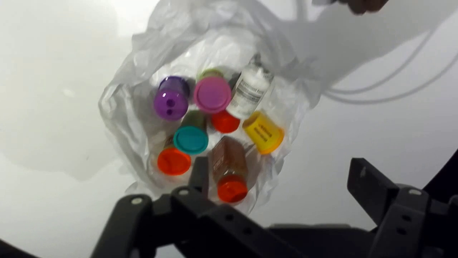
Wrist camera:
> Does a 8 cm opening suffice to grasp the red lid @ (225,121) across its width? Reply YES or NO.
YES
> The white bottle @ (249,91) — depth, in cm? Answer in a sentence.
The range from the camera to the white bottle @ (249,91) is 36.2 cm.
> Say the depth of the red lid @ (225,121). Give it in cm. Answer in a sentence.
In camera coordinates, the red lid @ (225,121) has a depth of 39.4 cm.
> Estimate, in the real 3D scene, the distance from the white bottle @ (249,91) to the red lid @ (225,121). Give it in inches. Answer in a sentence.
The direct distance between the white bottle @ (249,91) and the red lid @ (225,121) works out to 2.4 in.
